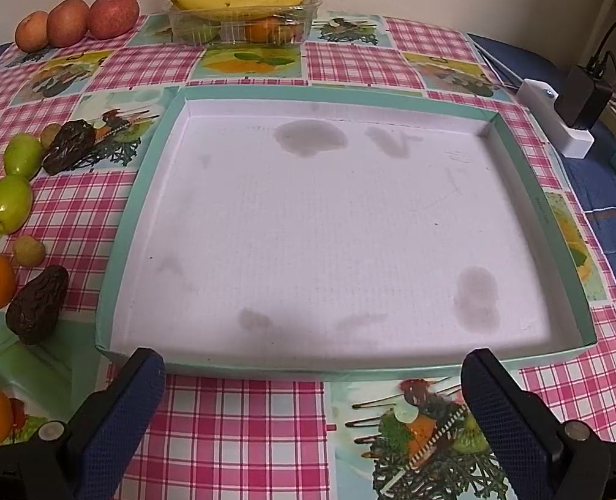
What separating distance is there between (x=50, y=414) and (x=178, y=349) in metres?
0.09

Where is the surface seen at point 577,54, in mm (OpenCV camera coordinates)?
(488, -355, 482)

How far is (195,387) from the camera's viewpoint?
0.18m

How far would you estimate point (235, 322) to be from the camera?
0.20 m

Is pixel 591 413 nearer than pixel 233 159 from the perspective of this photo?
Yes

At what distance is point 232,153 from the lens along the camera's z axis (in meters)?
0.27

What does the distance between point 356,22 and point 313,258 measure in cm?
39.6

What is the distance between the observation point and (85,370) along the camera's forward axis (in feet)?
0.57

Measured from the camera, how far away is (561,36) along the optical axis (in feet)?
1.53

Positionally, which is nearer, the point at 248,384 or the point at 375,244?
the point at 248,384

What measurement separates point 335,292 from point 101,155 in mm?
221

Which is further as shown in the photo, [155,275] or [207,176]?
[207,176]

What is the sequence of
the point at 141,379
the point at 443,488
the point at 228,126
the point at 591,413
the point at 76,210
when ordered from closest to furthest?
the point at 141,379 → the point at 443,488 → the point at 591,413 → the point at 76,210 → the point at 228,126

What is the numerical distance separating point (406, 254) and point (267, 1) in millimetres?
316

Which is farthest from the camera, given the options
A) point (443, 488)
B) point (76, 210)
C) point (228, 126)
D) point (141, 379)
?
point (228, 126)

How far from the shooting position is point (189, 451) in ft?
0.51

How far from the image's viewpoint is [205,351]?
0.19 meters

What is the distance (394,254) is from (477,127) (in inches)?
6.65

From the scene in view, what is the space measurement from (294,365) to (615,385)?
220 millimetres

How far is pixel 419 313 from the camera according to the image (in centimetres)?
20.8

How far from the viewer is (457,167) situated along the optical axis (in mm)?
281

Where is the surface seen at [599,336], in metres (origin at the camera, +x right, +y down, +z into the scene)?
(0.209, 0.062, 0.205)

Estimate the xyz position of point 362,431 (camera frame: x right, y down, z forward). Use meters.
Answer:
(0.027, 0.090, 0.169)
